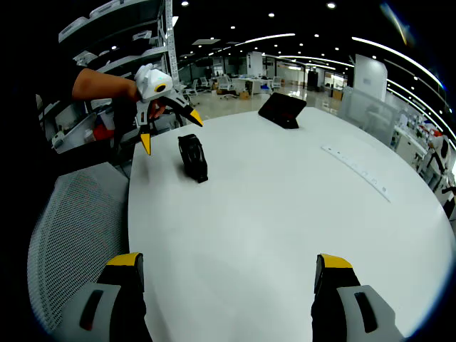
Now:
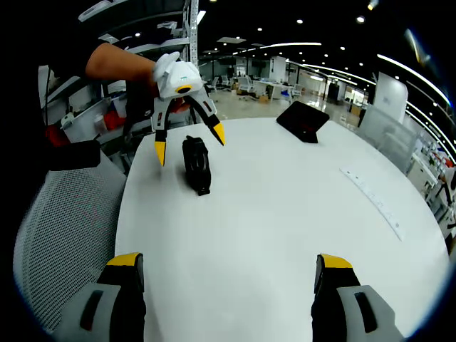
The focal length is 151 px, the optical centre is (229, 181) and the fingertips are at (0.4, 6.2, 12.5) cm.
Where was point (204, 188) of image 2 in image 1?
[202, 175]
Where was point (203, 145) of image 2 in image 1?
[197, 139]
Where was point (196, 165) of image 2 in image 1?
[193, 157]
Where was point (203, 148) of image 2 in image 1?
[197, 142]
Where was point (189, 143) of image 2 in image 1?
[184, 139]
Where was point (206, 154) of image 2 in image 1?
[201, 146]
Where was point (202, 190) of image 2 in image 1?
[201, 177]
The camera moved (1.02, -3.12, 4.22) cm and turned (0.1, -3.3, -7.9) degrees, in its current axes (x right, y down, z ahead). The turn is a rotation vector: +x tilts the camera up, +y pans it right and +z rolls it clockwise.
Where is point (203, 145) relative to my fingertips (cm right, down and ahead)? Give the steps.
Match in image 1: (197, 139)
Lens distortion: small
Without the rotation = (197, 139) rotated by (-0.1, 3.3, 7.9) degrees = (212, 136)
Shift in x = 212 - 203 = 9 px, too small to triangulate
Depth by eye ≈ 27.4 cm
Right of the camera ≈ -4.8 cm
Down from the camera ≈ -6.7 cm
Offset = (right, down, depth) - fingertips = (-4.8, -6.7, 27.4) - (0.4, 6.2, 12.5) = (-5.2, -12.9, 14.9) cm
Would closing now pinch that exact spot? no
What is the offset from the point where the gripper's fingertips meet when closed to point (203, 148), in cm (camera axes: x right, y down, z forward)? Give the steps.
Match in image 1: (197, 142)
Lens distortion: small
Without the rotation = (197, 142) rotated by (-0.1, 3.3, 7.9) degrees = (212, 139)
Shift in x = 212 - 203 = 9 px, too small to triangulate
Depth by eye ≈ 27.4 cm
Right of the camera ≈ -4.8 cm
Down from the camera ≈ -6.2 cm
Offset = (right, down, depth) - fingertips = (-4.8, -6.2, 27.4) - (0.4, 6.2, 12.5) = (-5.2, -12.4, 14.9) cm
Would closing now pinch that exact spot? no
